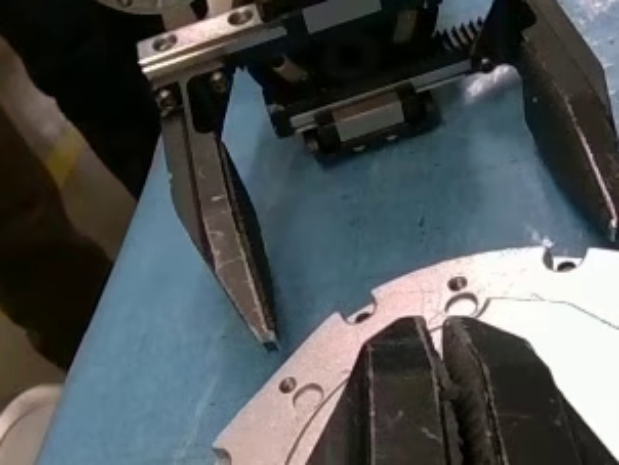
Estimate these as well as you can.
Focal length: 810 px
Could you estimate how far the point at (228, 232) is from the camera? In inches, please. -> 7.7 in.
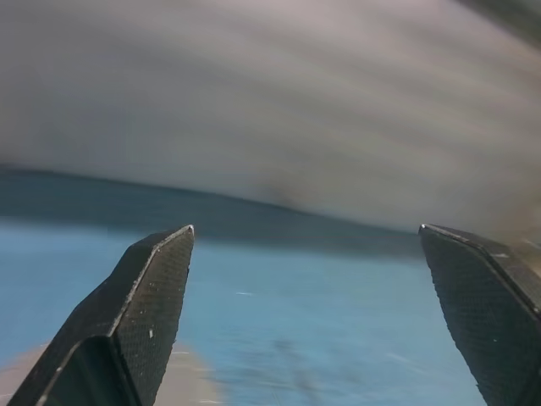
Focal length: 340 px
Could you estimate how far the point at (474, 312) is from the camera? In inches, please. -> 3.0 in.
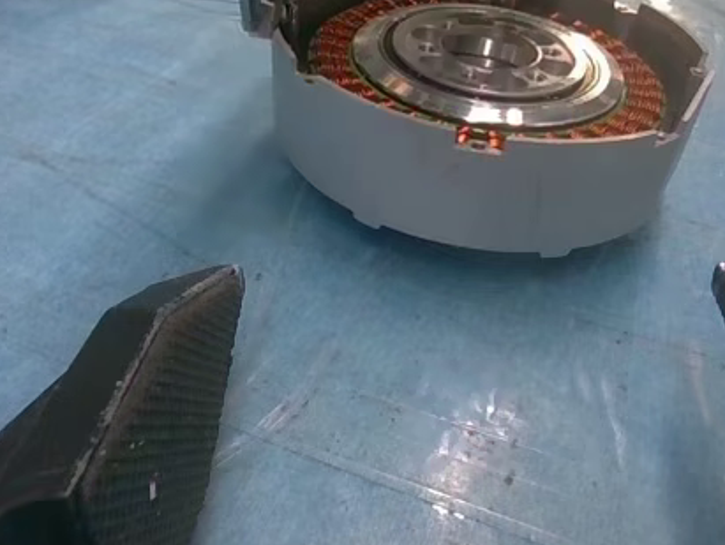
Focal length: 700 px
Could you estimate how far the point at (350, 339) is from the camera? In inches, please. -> 4.7 in.
